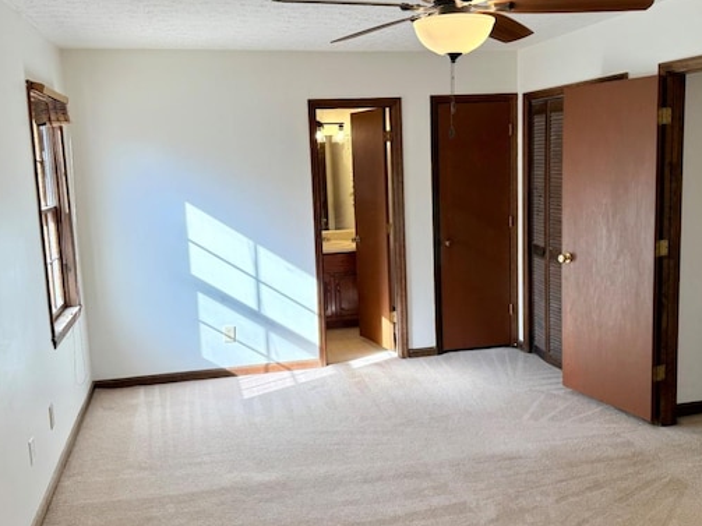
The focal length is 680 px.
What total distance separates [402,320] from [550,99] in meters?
1.95

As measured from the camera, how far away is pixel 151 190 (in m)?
4.74

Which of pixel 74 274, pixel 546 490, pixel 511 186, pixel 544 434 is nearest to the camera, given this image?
pixel 546 490

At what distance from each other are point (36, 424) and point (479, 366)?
3079 millimetres

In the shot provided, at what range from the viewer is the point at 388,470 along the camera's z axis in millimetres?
3394

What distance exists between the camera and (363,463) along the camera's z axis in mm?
3493

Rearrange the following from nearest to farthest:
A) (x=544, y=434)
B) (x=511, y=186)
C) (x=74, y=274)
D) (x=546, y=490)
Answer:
1. (x=546, y=490)
2. (x=544, y=434)
3. (x=74, y=274)
4. (x=511, y=186)

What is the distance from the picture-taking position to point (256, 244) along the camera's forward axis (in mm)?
4935

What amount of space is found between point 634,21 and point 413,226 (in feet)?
6.86

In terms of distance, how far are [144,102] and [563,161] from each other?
9.22 feet

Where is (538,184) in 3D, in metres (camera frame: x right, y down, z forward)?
(1.38, -0.58, 5.01)

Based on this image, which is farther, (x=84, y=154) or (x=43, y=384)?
(x=84, y=154)

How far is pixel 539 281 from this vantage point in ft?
16.8

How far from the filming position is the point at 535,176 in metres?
5.04

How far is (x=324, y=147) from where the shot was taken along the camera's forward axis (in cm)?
672

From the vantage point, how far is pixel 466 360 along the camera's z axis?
5.20 metres

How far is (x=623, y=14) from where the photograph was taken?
3877 millimetres

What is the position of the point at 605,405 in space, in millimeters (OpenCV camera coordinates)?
(1549, 868, 4140)

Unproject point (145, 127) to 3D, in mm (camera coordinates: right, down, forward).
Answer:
(-1398, -923, 4663)

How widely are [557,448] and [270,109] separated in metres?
2.93

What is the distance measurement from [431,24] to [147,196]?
10.1 feet

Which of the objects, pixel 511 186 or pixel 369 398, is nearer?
pixel 369 398

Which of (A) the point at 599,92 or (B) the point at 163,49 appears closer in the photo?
(A) the point at 599,92
